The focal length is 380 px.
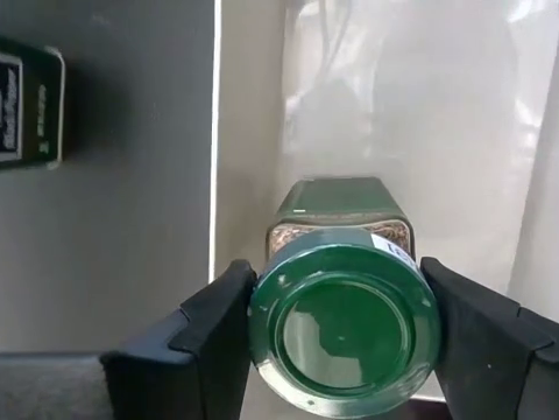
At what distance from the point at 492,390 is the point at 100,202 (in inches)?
8.29

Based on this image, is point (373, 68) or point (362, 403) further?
point (373, 68)

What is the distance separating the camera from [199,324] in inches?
2.65

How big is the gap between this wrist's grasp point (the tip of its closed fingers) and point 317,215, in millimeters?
20

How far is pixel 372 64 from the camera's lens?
0.181m

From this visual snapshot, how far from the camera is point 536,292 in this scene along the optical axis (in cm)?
16.9

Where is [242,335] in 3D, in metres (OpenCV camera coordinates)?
(-0.008, 0.028, 0.084)

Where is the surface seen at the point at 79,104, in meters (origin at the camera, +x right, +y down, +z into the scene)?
(-0.107, -0.057, 0.208)

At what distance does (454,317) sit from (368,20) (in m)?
0.149

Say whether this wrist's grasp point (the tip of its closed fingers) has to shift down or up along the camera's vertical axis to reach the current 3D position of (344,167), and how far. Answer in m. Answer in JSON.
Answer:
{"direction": "up", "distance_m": 0.042}

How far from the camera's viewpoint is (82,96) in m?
0.207

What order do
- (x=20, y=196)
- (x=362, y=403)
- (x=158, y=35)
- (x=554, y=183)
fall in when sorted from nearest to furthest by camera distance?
(x=362, y=403) → (x=554, y=183) → (x=158, y=35) → (x=20, y=196)

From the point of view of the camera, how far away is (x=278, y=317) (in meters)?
0.087

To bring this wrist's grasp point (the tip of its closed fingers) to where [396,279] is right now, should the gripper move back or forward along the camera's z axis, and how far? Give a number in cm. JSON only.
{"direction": "back", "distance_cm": 2.5}

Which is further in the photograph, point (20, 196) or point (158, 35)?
point (20, 196)

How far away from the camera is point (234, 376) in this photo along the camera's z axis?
0.078 meters

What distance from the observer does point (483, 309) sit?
7.0 centimetres

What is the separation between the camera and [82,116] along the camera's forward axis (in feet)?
0.688

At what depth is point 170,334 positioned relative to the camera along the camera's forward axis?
64 millimetres

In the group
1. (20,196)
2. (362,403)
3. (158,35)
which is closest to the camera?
(362,403)

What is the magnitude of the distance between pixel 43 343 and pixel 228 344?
22.7 cm

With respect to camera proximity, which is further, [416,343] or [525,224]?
[525,224]

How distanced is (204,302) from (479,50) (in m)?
0.172

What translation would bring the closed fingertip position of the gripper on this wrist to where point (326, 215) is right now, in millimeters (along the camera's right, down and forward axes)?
(-2, -18, 5)

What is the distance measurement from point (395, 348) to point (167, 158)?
6.37 inches

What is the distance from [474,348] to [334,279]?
31 mm

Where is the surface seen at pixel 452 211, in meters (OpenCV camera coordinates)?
(0.089, 0.001, 0.190)
